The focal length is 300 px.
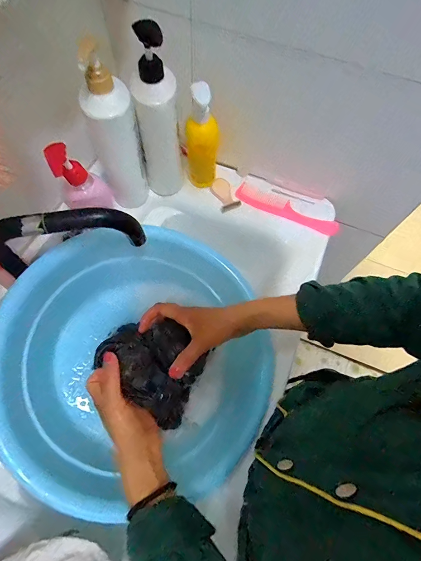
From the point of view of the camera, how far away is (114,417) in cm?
33.4

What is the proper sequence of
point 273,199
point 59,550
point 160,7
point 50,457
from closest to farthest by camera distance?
point 59,550 < point 50,457 < point 160,7 < point 273,199

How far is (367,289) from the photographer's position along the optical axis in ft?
1.124

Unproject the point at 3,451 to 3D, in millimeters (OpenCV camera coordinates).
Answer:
(-230, 190, 336)

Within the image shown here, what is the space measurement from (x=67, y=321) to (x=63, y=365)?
0.072m

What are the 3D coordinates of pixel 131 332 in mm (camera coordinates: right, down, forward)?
(-109, 72, 419)

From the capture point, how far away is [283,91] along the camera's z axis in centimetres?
51.3

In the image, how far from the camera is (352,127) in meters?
0.532

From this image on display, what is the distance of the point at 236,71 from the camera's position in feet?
1.692

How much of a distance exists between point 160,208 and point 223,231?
13.9cm

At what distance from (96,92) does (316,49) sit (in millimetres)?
319

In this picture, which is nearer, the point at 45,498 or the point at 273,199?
the point at 45,498

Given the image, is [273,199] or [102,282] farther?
[273,199]

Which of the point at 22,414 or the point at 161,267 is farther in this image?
the point at 161,267

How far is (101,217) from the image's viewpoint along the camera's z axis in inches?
13.53

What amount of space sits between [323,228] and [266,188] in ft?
0.473

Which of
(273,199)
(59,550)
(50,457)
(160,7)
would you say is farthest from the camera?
(273,199)

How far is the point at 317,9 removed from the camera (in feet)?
1.339

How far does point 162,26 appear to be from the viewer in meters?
0.489

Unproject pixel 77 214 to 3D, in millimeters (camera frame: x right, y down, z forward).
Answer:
(-147, -73, 335)

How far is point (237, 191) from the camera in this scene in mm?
626

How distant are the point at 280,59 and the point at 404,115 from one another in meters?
0.210
